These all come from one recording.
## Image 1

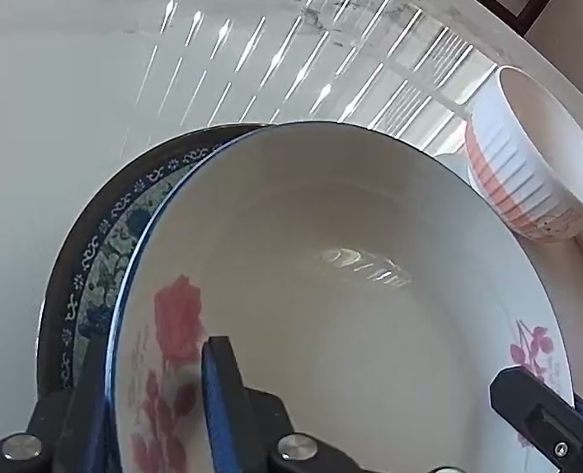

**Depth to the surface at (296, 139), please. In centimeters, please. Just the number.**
15.4

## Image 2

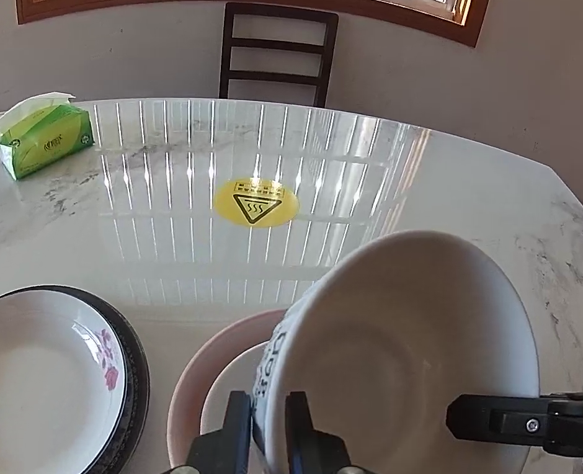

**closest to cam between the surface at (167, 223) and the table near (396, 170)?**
surface at (167, 223)

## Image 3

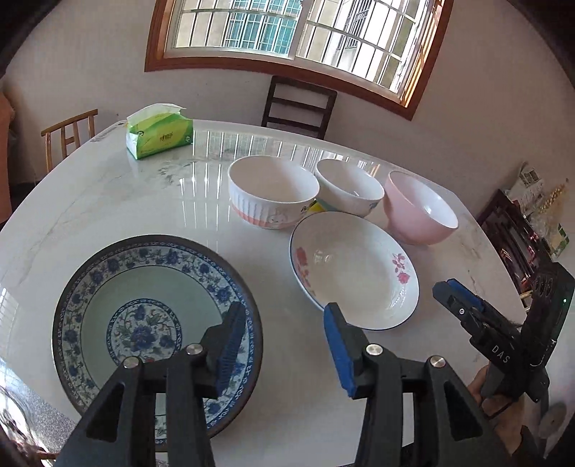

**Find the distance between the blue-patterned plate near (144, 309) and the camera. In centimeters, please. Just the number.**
16.4

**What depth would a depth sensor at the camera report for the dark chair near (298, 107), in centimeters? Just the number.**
97.7

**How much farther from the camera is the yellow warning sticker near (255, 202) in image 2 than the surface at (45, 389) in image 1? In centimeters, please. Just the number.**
33.2

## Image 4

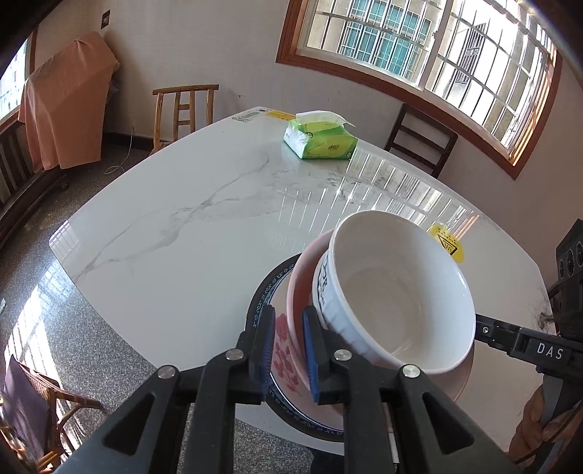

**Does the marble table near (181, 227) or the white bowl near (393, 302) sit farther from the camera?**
marble table

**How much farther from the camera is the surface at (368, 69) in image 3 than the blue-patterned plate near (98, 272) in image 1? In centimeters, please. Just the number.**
80.3

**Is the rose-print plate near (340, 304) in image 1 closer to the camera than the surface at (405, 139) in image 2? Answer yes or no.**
Yes

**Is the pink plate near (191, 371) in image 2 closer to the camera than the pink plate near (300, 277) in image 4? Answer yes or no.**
No

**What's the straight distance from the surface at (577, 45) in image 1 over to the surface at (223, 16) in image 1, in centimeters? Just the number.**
117.9

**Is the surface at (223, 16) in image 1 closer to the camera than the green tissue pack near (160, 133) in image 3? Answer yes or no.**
Yes

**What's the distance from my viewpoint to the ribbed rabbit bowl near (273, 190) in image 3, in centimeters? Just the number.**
31.5

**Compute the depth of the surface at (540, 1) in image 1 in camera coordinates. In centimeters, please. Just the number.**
101.9

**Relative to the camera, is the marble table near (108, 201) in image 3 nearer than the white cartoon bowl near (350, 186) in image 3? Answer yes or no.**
Yes

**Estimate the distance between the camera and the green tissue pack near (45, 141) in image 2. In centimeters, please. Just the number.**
43.7

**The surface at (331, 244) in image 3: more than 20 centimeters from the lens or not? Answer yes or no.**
Yes

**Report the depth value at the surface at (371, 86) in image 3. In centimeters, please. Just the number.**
94.0

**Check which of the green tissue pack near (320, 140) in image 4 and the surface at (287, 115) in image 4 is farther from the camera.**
surface at (287, 115) in image 4

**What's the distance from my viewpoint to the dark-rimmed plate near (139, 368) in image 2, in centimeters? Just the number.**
23.5

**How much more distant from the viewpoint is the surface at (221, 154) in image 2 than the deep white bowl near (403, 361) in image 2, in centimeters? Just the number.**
36.4

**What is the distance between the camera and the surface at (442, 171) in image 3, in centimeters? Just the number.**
126.0

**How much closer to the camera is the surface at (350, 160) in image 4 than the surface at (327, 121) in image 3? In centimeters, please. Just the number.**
54.2

